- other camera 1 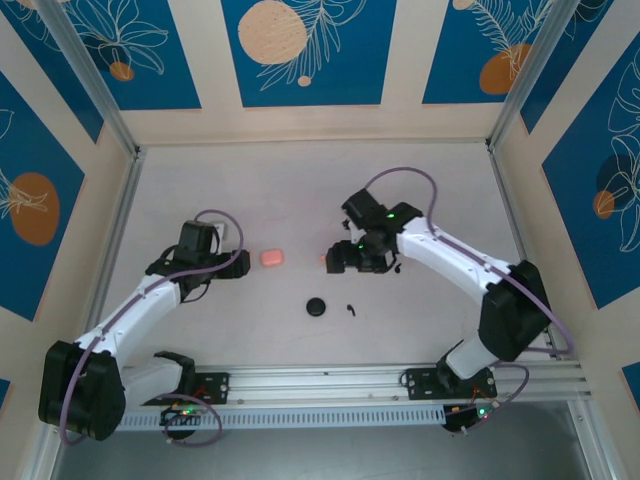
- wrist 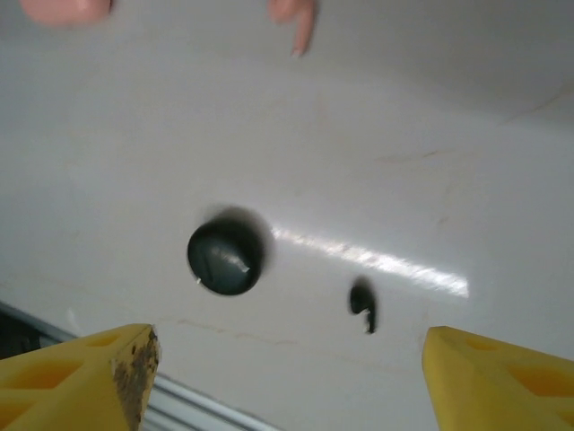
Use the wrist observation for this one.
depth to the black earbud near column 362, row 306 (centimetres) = 20.2
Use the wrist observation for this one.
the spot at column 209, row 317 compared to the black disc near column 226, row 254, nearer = black disc near column 226, row 254
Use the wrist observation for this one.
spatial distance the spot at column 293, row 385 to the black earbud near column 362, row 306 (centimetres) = 9.4
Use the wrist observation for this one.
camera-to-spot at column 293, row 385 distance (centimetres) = 25.1
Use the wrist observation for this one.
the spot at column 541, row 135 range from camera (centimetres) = 15.3
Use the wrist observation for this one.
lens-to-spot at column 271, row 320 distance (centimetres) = 23.8
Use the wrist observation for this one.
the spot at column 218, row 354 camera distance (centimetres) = 26.8
